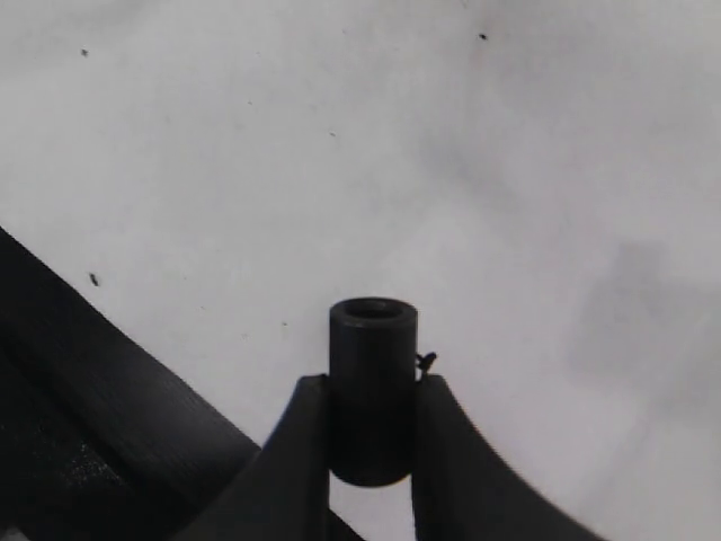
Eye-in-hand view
point [584, 422] z distance from camera: 27.7 cm.
depth to point [119, 24]: 34.3 cm.
range point [584, 422] to point [581, 255]: 8.3 cm.
distance from point [119, 24] to point [149, 70]: 3.7 cm.
farthest of point [339, 143] and point [508, 470]: Point [339, 143].
depth of point [149, 70]: 33.7 cm.
Euclidean point [339, 143]–point [537, 90]: 10.9 cm.
